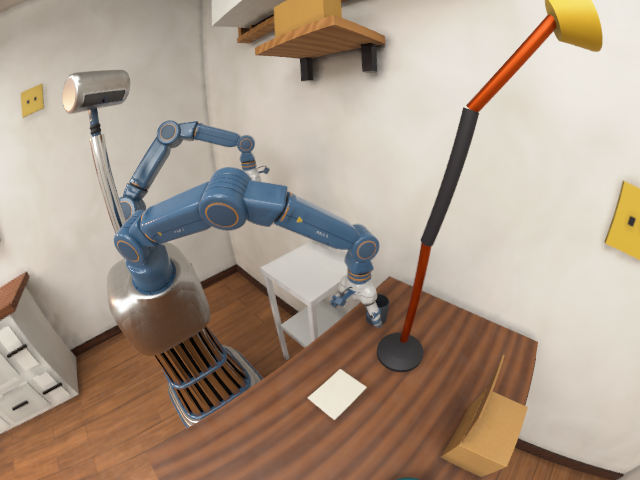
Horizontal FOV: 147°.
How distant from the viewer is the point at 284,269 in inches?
43.62

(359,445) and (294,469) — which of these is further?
(359,445)

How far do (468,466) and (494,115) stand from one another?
2.785 ft

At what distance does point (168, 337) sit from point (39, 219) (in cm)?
149.3

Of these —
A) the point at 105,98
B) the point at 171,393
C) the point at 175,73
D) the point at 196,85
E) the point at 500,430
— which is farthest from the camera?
the point at 196,85

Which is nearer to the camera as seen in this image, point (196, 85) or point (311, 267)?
point (311, 267)

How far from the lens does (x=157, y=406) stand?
1.070 meters

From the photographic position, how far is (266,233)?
1640 millimetres

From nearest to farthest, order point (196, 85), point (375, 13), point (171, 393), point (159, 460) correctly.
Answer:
point (159, 460) → point (375, 13) → point (171, 393) → point (196, 85)

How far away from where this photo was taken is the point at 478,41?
425 millimetres

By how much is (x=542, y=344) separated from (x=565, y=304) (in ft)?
0.618

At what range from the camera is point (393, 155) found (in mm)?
790

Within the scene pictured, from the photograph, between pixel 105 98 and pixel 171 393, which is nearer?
pixel 105 98

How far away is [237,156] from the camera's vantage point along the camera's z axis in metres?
1.547

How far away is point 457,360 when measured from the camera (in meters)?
0.574

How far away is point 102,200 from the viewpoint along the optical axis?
4.163ft

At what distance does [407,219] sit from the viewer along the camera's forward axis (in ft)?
2.790

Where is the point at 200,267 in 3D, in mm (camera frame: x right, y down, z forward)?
(-1071, 247, 2050)

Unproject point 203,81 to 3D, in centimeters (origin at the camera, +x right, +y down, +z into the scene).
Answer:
(-90.4, -123.0, 151.3)

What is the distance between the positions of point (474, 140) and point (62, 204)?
2.244 m

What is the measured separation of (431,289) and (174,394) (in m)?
1.358

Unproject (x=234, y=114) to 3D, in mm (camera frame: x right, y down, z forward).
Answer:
(-546, -802, 1389)

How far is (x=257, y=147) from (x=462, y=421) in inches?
59.32
